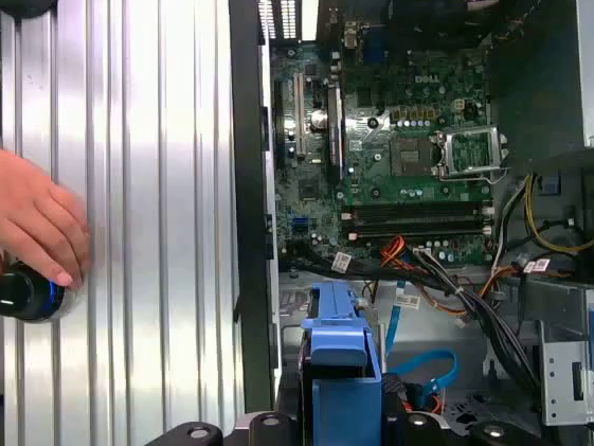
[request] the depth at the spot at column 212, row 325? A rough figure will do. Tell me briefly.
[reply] It's about 46cm away.
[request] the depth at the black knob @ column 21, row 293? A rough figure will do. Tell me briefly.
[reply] It's about 41cm away.
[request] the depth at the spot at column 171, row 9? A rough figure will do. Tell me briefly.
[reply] It's about 48cm away.
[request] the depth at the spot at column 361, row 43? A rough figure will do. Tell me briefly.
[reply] It's about 44cm away.
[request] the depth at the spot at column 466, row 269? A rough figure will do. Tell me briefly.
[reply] It's about 45cm away.
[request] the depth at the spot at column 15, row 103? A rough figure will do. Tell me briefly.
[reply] It's about 48cm away.
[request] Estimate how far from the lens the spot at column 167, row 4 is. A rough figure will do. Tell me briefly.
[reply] The depth is 48cm.
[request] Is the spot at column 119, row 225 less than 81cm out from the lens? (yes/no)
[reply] yes
